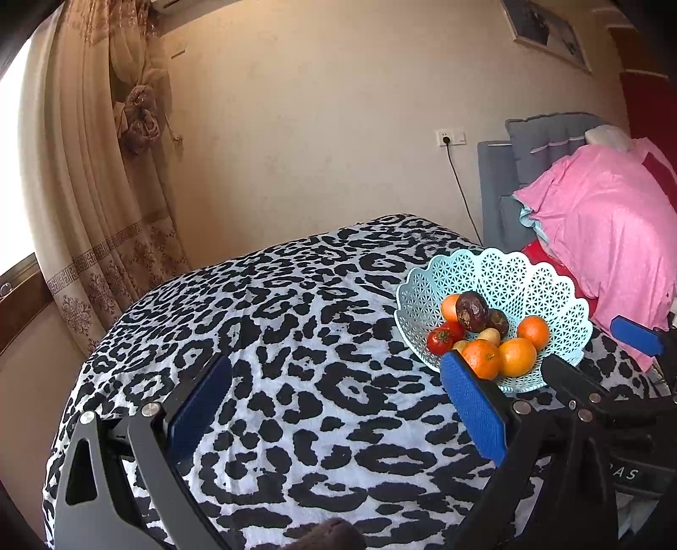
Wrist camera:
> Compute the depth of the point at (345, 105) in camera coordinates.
104.5 centimeters
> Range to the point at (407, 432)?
18.6 centimeters
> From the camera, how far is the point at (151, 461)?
4.0 centimeters
